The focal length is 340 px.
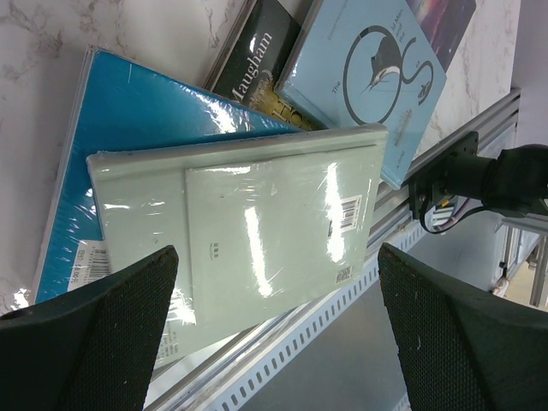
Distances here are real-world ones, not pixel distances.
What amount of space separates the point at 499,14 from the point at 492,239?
48.4cm

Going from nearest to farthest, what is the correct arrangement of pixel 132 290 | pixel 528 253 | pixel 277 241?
pixel 132 290
pixel 277 241
pixel 528 253

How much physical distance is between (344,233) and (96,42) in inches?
8.77

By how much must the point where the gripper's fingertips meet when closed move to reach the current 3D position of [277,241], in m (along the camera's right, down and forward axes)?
(0.001, 0.007, 0.097)

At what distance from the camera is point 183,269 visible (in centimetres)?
21.2

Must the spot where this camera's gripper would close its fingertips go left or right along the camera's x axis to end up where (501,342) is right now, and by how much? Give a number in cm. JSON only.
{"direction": "right", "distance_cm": 4.5}

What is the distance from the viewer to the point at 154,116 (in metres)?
0.184

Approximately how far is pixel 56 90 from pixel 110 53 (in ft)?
0.169

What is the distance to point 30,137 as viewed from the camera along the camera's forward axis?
7.36 inches

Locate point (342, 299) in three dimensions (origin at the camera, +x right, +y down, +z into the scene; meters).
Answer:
(0.081, 0.118, 0.428)

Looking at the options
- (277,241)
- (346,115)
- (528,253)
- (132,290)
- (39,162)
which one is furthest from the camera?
(528,253)

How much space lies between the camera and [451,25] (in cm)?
40.2

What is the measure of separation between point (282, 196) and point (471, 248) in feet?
2.064

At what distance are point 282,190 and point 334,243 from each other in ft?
0.272

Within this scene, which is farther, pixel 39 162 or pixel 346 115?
pixel 346 115

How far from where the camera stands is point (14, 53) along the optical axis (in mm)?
175

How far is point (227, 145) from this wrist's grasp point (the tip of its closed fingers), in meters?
0.080

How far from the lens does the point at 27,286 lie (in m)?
0.205

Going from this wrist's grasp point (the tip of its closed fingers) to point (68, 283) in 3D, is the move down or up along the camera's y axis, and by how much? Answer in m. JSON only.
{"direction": "down", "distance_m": 0.026}

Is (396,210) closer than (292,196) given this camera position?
No

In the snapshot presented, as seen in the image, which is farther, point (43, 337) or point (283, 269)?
point (283, 269)

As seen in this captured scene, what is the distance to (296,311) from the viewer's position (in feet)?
1.230

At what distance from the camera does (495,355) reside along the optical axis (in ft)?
0.218

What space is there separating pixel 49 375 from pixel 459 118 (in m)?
0.589

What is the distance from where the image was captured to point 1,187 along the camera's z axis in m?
0.185

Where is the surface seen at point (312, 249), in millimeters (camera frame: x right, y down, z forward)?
(28, 34, 272)

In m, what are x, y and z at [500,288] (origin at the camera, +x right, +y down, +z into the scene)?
(0.599, 0.221, 0.896)
